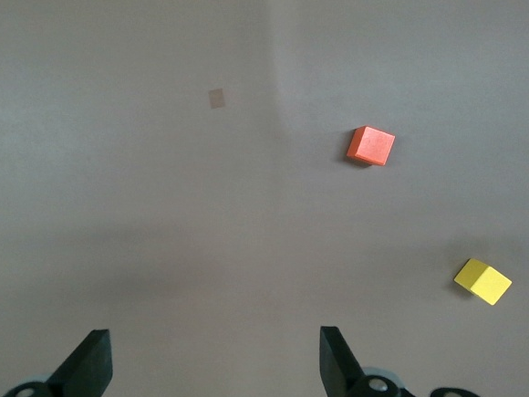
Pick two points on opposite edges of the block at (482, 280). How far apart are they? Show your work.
Real size ≈ 4.9 cm
Edges: (474, 293), (491, 267)
Apparent size = sqrt((491 - 474)^2 + (293 - 267)^2) = 31 px
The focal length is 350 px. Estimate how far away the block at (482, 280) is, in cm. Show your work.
Depth = focal length * real size / apparent size = 350 * 4.9 / 31 = 55.3 cm
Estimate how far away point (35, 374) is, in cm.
63.8
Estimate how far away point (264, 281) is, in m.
0.614
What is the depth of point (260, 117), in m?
0.579
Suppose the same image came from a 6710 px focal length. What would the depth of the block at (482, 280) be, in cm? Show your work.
Depth = focal length * real size / apparent size = 6710 * 4.9 / 31 = 1060.6 cm
